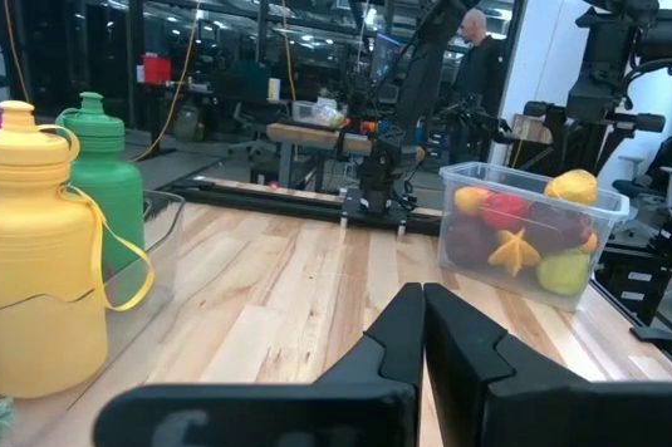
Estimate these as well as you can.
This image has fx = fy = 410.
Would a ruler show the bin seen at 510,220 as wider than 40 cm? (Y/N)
N.
